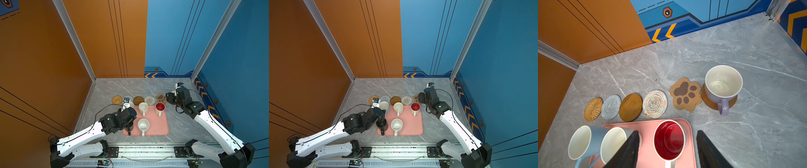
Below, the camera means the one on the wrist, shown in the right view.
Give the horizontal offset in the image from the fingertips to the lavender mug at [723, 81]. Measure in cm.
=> right: 18.2
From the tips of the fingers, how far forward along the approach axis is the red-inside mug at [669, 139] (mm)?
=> 130
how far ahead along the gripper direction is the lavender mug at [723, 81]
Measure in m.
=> 0.213
